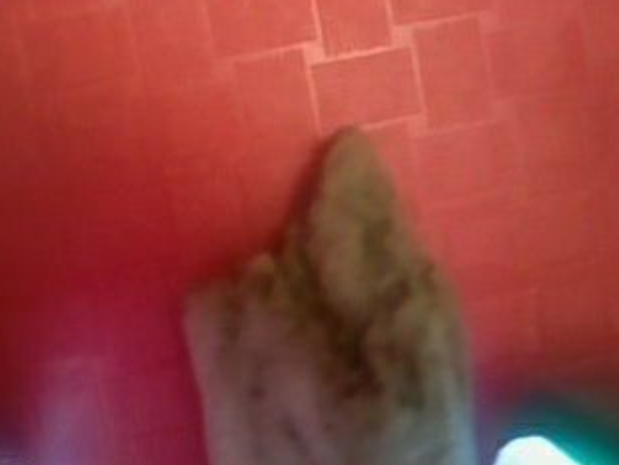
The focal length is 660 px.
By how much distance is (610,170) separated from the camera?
65 millimetres

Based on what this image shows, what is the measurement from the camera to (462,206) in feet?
0.206

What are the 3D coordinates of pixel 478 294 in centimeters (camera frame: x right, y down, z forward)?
(1.6, 0.6, 6.4)

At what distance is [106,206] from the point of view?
5.9 centimetres

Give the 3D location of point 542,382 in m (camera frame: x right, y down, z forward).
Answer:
(0.023, 0.015, 0.067)

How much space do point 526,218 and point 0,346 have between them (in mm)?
51

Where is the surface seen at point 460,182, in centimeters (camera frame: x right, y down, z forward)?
(1.4, -0.5, 6.2)

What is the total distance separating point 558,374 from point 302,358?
2.6 centimetres

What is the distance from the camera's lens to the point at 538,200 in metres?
0.064

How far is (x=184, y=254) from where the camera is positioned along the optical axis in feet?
0.200

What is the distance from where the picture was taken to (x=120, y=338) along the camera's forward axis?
0.201 ft

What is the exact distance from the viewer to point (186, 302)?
62 mm

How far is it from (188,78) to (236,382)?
2.8 cm

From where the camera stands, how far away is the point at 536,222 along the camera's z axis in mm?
64

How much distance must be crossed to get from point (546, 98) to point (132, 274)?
42 millimetres

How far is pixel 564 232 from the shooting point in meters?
0.065
